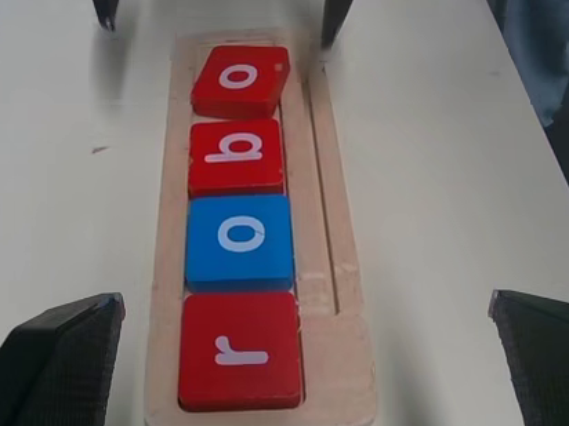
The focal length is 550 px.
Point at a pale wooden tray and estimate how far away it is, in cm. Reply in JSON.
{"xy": [337, 355], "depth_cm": 13.5}
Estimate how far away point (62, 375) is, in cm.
7.6
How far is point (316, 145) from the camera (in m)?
0.177
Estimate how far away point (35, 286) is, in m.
0.155
